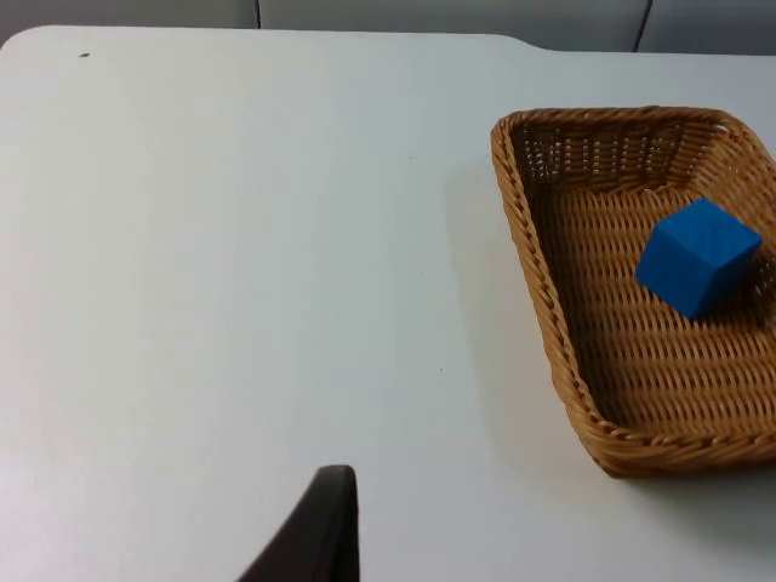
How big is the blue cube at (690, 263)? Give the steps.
True size ≈ 7.0 cm
Edge pixels: (665, 301), (726, 213)
Size in the image = √((726 − 665)² + (301 − 213)²) = 107 px
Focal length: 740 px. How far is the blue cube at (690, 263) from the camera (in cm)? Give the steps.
Distance from the camera = focal length × true size / size in the image = 740 × 7.0 / 107 = 48.4 cm
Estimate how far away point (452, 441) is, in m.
0.453
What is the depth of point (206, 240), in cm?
56.1
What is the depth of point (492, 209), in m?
0.595
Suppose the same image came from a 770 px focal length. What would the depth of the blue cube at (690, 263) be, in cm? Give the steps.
Distance from the camera = focal length × true size / size in the image = 770 × 7.0 / 107 = 50.4 cm
